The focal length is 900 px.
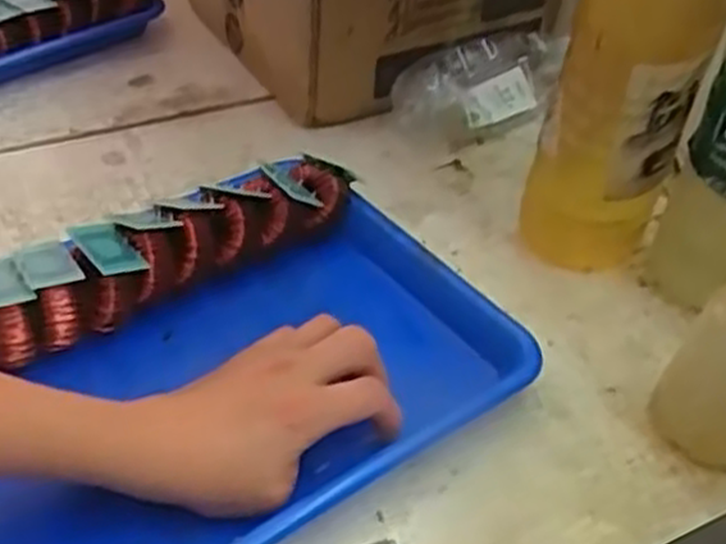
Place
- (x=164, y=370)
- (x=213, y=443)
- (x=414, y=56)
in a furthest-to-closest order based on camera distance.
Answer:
1. (x=414, y=56)
2. (x=164, y=370)
3. (x=213, y=443)

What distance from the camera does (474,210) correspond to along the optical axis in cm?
66.2

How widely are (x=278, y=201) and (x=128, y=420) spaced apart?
20.8 cm

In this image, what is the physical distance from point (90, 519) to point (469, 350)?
0.23 metres

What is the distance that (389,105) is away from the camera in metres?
0.74

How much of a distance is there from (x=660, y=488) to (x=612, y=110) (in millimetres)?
218

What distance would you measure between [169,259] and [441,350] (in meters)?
0.17

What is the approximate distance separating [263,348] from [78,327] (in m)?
0.11

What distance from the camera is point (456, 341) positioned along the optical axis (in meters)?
0.54

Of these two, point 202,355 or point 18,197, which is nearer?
point 202,355

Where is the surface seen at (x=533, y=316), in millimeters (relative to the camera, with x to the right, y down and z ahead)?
(110, 29, 583)

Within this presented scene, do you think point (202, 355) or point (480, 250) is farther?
point (480, 250)

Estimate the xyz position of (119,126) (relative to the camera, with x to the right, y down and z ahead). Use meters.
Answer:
(-0.196, -0.117, 0.719)

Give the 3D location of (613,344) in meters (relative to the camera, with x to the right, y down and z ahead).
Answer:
(0.159, 0.046, 0.571)

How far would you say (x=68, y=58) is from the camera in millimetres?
753

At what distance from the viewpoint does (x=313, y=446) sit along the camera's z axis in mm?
450

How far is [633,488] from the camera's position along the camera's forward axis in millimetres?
487

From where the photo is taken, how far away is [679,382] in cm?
50.3

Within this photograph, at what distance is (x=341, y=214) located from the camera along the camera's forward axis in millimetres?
592

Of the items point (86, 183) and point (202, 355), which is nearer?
point (202, 355)

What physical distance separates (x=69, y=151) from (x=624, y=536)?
0.48 metres

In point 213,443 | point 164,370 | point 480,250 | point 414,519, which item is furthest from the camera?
point 480,250

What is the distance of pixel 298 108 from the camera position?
29.52 inches
